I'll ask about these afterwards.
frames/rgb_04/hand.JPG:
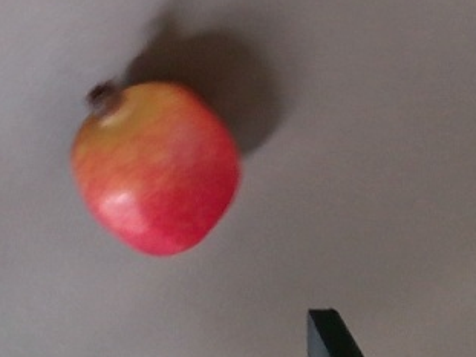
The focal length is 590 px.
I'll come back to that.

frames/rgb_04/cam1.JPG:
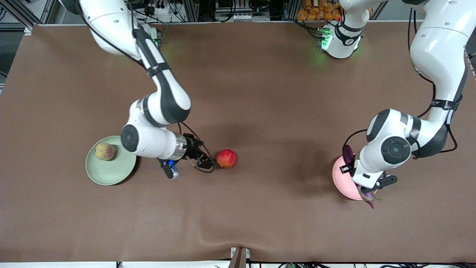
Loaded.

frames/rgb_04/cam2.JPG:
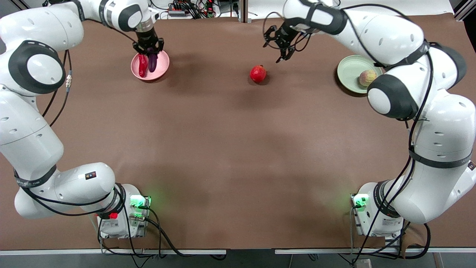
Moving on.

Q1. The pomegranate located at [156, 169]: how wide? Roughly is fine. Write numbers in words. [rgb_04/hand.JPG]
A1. Eight centimetres.

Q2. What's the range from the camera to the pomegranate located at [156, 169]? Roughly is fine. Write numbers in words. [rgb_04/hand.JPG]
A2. Twenty-four centimetres.

